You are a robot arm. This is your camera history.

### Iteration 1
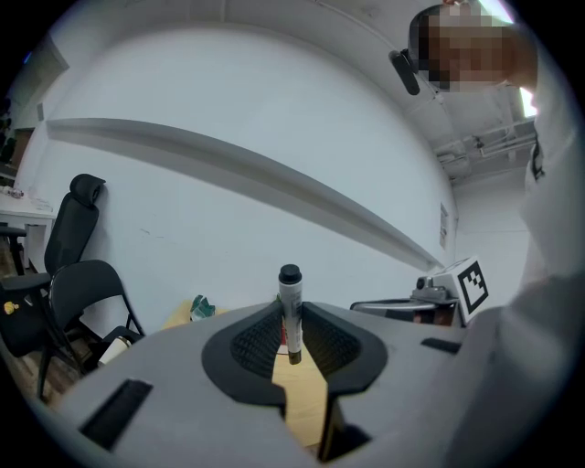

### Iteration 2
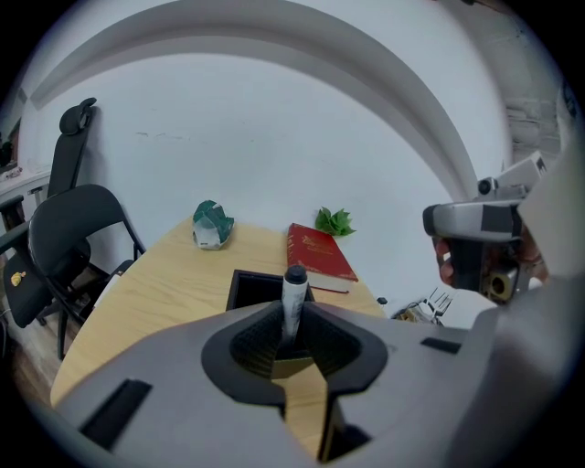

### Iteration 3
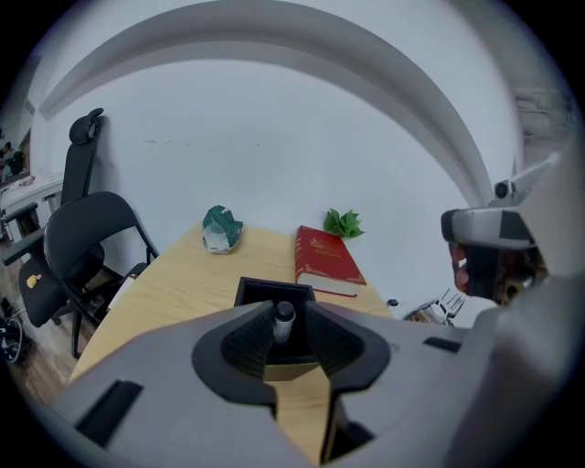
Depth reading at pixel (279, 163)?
approx. 442 millimeters
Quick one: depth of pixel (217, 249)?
approx. 318 millimeters
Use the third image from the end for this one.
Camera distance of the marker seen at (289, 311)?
approx. 104 millimeters
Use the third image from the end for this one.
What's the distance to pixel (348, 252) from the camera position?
approx. 897 millimeters
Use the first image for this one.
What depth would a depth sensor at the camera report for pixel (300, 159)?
approx. 610 millimeters
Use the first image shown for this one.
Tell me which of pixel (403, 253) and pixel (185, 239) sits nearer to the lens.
pixel (185, 239)
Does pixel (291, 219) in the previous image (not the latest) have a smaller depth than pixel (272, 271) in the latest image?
no
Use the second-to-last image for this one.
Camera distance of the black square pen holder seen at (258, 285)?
approx. 155 millimeters
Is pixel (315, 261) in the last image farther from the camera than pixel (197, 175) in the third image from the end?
no
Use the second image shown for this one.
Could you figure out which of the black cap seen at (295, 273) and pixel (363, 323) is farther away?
the black cap seen at (295, 273)
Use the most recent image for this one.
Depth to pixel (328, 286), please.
approx. 321 millimeters
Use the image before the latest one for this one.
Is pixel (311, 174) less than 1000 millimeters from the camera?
yes
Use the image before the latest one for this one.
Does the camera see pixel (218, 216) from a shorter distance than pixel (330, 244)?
yes
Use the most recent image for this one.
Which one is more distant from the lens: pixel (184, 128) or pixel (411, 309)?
pixel (411, 309)
